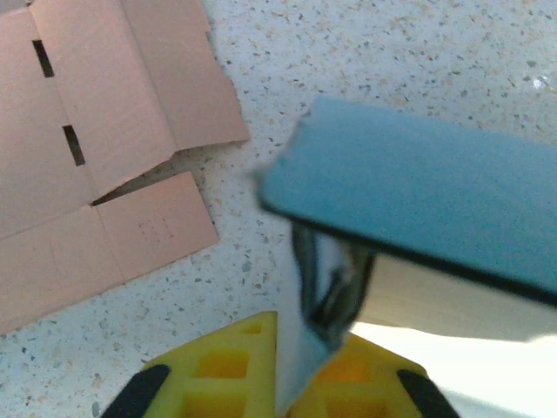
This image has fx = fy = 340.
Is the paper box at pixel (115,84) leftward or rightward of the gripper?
Left, judging by the image.
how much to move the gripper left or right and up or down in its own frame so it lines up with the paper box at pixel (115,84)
You'd move 2.9 in left and 2.1 in up.
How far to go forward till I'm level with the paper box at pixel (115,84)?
About 3.3 in.
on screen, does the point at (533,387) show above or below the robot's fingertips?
The point at (533,387) appears below the robot's fingertips in the photo.
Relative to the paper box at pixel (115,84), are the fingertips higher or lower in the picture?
The fingertips are lower in the picture.
